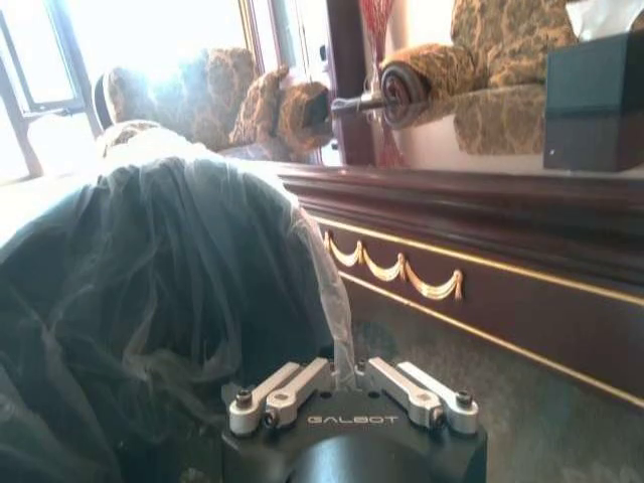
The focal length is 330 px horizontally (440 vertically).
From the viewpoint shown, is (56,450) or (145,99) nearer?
(56,450)

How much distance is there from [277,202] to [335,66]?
123.50 inches

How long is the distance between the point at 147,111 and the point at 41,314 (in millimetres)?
2107

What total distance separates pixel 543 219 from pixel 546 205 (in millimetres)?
19

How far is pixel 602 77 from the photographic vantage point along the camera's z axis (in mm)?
513

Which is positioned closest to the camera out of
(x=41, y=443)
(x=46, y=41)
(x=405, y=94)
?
(x=41, y=443)

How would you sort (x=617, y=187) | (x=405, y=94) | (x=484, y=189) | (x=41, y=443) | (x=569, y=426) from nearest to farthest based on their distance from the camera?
(x=41, y=443) → (x=617, y=187) → (x=484, y=189) → (x=569, y=426) → (x=405, y=94)

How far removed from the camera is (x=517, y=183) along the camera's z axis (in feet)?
1.286

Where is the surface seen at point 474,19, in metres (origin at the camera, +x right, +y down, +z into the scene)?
(0.951, -1.092, 2.071)

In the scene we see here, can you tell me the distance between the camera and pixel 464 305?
0.518 m

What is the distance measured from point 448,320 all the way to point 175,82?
6.908 feet

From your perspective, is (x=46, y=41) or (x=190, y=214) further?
(x=46, y=41)

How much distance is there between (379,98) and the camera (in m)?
2.232

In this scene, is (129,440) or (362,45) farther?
(362,45)

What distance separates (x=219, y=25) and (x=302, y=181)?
404.2 cm

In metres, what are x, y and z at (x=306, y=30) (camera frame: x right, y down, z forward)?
(-0.194, -1.725, 3.451)

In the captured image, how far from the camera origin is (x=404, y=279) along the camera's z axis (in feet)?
1.986

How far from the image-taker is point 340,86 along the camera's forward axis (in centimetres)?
313.2

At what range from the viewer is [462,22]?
213.9 centimetres

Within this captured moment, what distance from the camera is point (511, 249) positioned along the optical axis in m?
0.433

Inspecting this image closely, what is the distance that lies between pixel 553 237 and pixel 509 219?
51 mm

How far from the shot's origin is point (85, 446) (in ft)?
0.647

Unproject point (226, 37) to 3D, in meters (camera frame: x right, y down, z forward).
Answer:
(-1.237, -2.001, 4.132)
